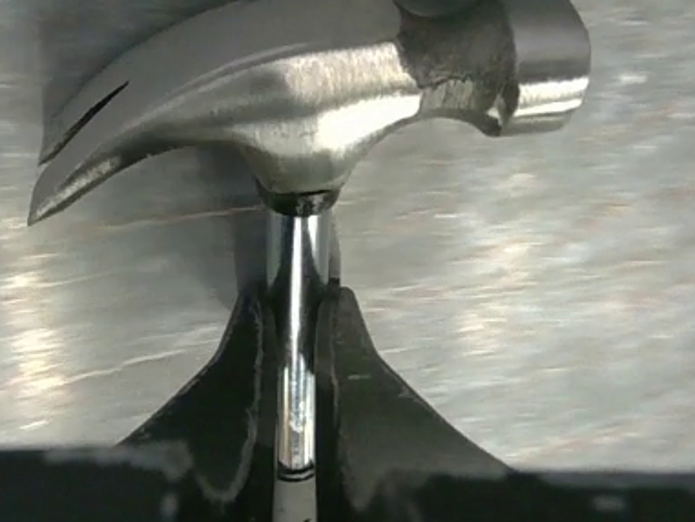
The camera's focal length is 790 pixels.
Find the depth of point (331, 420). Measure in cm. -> I'd say 8.7 centimeters.
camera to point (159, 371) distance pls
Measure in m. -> Close to 0.157 meters.
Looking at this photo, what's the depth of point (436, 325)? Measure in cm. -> I'd say 17.0 centimeters.
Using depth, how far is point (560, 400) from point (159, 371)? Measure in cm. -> 10.5 centimeters
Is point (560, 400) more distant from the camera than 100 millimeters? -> Yep
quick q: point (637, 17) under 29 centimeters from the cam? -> Yep
